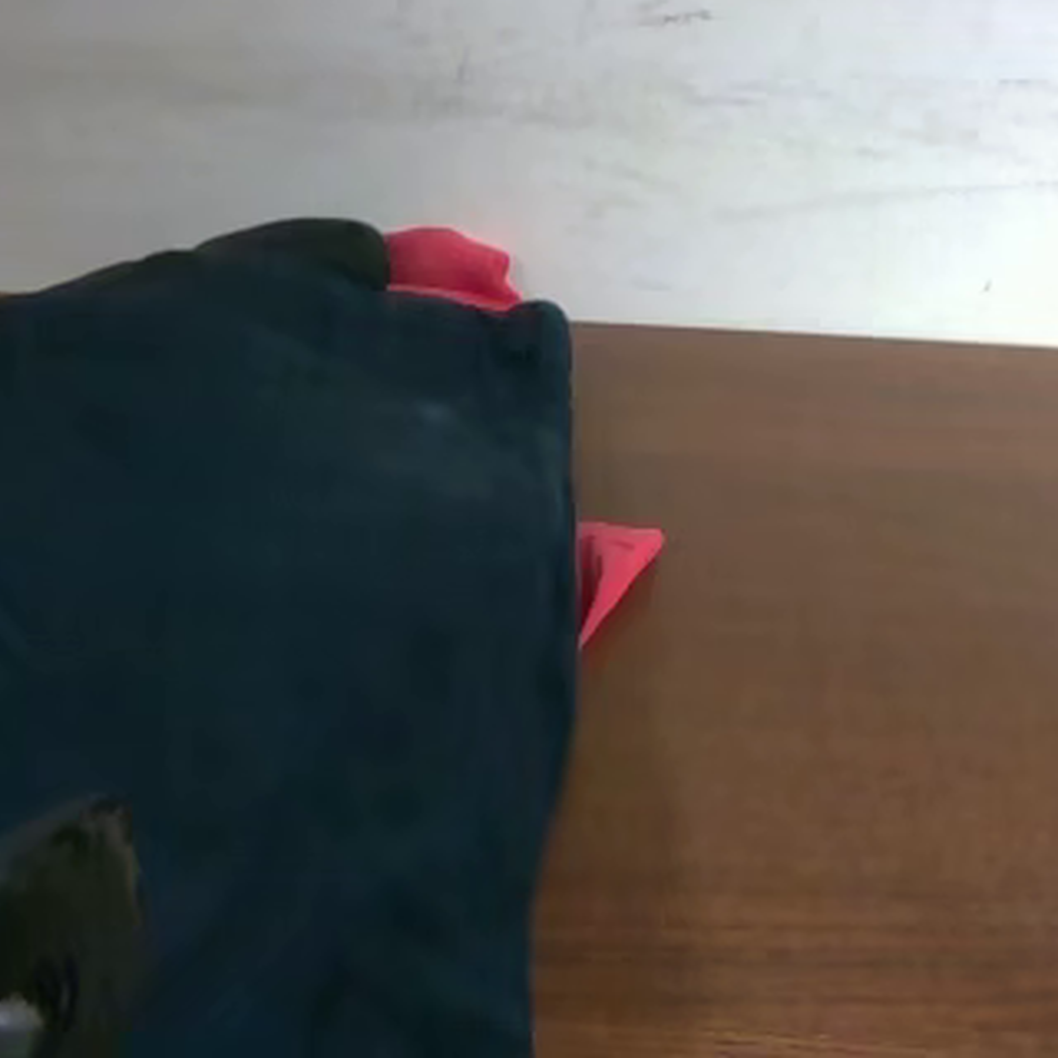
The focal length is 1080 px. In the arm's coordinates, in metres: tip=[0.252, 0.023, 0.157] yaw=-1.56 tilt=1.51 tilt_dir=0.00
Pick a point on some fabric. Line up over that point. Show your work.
Fabric: pixel (41, 590)
Going straight down, the gripper lands: below the picture
Error right in the picture ≈ -0.172 m
Error up in the picture ≈ 0.181 m
Picture right, in the arm's axes = (cos(yaw), sin(yaw)) = (cos(-1.56), sin(-1.56)) = (0.011, -1.000)
Picture up, in the arm's axes = (-sin(yaw), cos(yaw)) = (1.000, 0.011)
Move = error right × picture right + error up × picture up = -0.172 × (0.011, -1.000) + 0.181 × (1.000, 0.011) = (0.179, 0.174) m
Target = tip + move = (0.252, 0.023) + (0.179, 0.174) = (0.431, 0.197) m
Length of the move = √(0.179² + 0.174²) = 0.250 m
Lined up before moving (within 0.02 m)? 0.250 ≥ 0.02, so no
